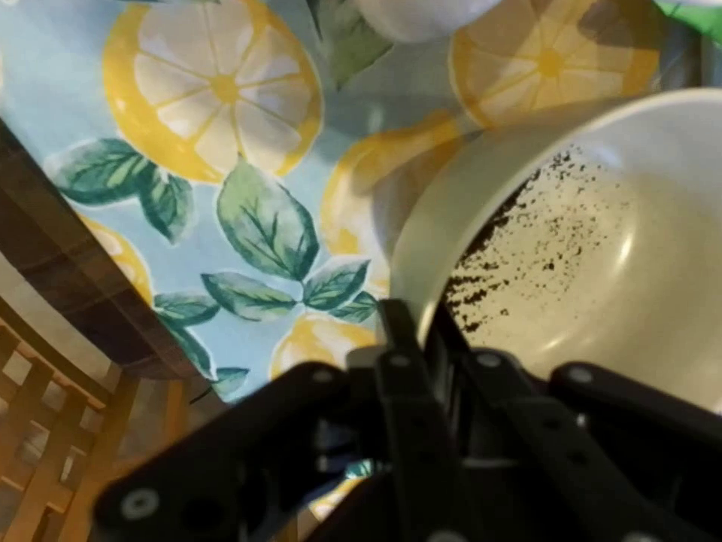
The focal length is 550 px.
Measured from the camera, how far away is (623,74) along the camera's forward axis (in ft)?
0.720

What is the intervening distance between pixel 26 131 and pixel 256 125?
8.7cm

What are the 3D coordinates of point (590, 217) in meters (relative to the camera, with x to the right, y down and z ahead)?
(0.090, -0.021, 0.227)

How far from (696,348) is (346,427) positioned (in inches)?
6.49

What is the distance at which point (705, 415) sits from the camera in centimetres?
11.2

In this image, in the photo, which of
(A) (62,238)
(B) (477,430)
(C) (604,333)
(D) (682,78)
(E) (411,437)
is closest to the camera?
(E) (411,437)

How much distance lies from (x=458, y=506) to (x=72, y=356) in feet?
2.154

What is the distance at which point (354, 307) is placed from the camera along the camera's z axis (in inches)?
10.70

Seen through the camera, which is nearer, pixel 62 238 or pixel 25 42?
pixel 25 42

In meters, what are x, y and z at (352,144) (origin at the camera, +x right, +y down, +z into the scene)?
(-0.004, -0.051, 0.222)

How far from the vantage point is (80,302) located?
592mm

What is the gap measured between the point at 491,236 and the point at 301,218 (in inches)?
3.13

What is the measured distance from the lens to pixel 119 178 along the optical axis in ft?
0.707

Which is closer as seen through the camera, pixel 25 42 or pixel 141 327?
pixel 25 42

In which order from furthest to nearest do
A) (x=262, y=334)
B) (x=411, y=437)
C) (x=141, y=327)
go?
(x=141, y=327), (x=262, y=334), (x=411, y=437)

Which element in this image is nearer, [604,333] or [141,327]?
[604,333]

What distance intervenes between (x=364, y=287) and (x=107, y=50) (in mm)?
146

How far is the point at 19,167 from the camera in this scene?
49.3 cm

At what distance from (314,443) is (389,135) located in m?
0.138

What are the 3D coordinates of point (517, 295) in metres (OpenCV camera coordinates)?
(0.065, 0.010, 0.235)

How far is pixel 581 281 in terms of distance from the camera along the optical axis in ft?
0.793

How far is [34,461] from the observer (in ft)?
1.765

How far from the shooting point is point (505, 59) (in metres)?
0.210
